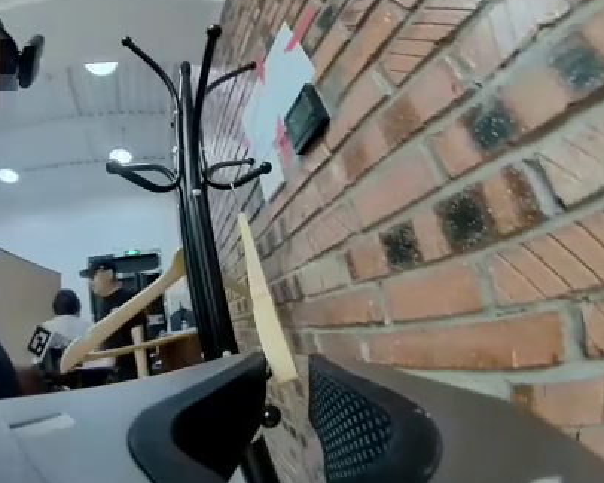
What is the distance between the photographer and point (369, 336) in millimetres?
293

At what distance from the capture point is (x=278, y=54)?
40.6 centimetres

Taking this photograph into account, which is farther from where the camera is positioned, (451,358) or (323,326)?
(323,326)

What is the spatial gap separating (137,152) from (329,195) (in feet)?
22.382

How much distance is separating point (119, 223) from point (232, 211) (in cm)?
578.9

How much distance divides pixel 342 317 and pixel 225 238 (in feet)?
2.334

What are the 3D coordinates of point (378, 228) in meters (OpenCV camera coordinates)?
(0.093, -0.016, 0.267)

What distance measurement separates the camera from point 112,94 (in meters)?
3.308

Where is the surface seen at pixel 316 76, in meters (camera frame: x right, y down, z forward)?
(0.026, -0.269, 0.322)

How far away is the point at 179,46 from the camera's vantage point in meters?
0.901

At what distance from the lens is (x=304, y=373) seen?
1.509 feet

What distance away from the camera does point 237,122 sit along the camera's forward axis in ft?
2.162

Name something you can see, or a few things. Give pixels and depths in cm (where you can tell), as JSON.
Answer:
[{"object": "brick wall", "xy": [524, 167]}, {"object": "prongs", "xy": [143, 176]}, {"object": "rack", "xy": [200, 214], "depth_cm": 32.6}]

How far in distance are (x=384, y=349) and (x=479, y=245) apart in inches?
6.96

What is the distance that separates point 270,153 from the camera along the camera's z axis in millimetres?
486

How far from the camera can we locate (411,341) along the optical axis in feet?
0.776

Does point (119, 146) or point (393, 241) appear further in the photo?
point (119, 146)
